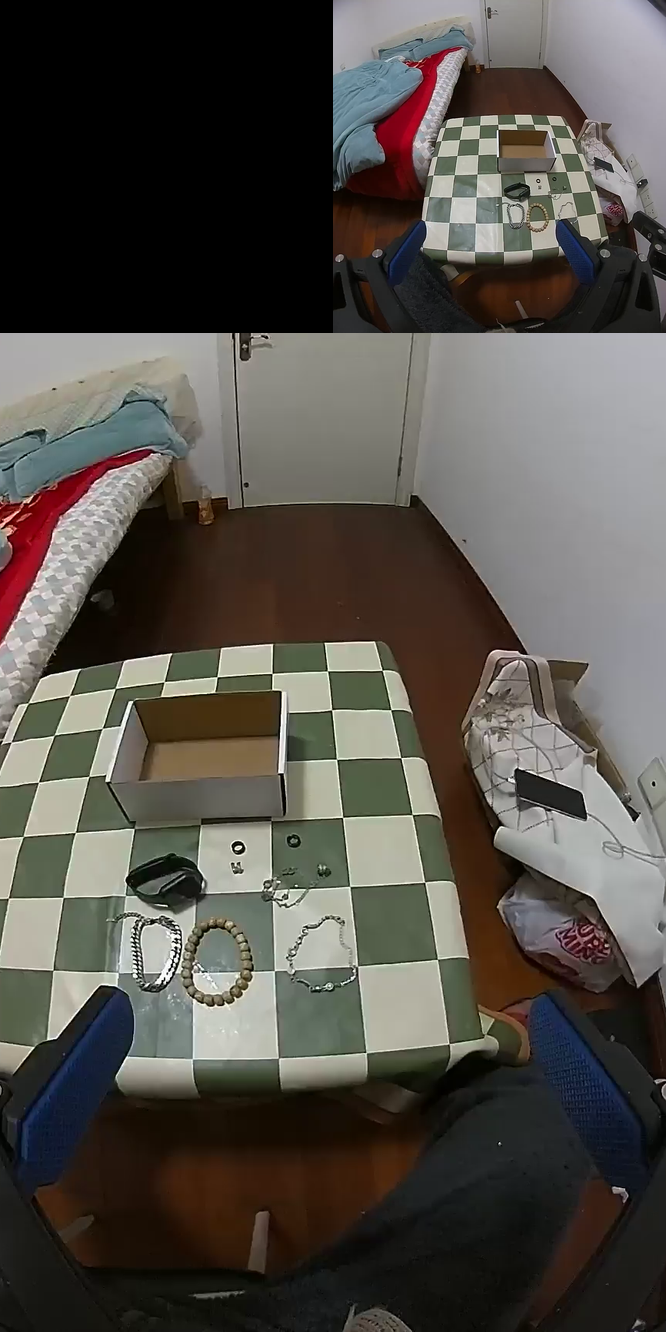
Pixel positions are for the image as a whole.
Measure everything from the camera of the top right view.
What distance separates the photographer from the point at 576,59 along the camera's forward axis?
3.940 feet

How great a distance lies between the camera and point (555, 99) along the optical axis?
1575 millimetres

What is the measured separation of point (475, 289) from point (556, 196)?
0.61m

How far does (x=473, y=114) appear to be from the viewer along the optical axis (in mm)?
1373

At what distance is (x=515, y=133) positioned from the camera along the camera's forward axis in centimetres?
52.3

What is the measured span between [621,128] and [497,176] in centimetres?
97.4

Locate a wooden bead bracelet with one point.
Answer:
[537,218]

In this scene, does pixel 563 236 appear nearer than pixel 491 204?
Yes

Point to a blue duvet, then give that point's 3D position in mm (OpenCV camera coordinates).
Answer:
(361,112), at (-619, -256, 475)

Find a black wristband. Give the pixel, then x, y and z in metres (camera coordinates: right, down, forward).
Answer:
(516, 192), at (0.052, 0.074, 0.460)

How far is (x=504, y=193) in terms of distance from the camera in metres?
0.45

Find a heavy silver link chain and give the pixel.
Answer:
(516,216)

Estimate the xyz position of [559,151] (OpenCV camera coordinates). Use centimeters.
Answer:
(22.2, -5.8, 55.4)

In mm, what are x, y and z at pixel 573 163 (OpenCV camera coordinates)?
(268, -13, 523)

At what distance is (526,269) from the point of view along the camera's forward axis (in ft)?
2.17

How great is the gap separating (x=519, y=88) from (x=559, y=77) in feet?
2.00

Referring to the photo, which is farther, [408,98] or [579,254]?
[408,98]

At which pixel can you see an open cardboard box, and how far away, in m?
(526, 151), 0.549 m

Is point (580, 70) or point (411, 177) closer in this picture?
point (411, 177)

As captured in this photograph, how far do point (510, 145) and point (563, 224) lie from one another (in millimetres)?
480

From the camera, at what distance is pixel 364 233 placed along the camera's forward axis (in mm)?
712

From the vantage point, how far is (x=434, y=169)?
0.51m
